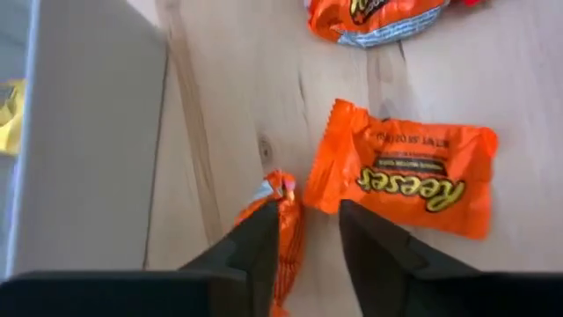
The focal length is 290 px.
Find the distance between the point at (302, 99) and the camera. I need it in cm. 16.0 cm
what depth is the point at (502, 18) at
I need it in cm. 13.6 cm
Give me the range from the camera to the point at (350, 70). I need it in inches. 6.0 in
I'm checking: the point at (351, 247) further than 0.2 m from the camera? Nope
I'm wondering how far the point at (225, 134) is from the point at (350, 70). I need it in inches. 3.2 in
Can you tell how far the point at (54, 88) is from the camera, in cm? 10.9 cm
